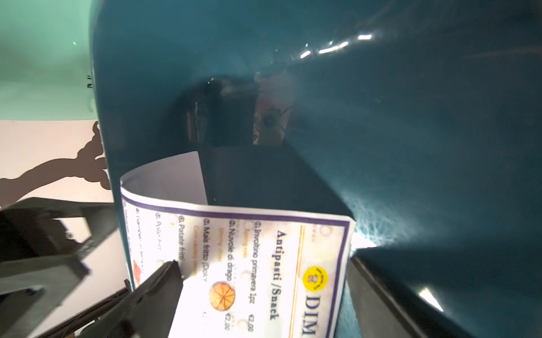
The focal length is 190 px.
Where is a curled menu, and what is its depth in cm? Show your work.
Location: (262, 261)
Edge pixels: (128, 243), (349, 244)
Apparent span = sqrt((349 - 128)^2 + (244 - 243)^2) = 221 px
True span: about 11.2 cm
Distance = focal length * true span / apparent span = 190 * 11.2 / 221 = 9.6 cm
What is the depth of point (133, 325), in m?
0.061
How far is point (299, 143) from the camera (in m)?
0.103
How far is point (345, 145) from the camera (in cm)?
8.7
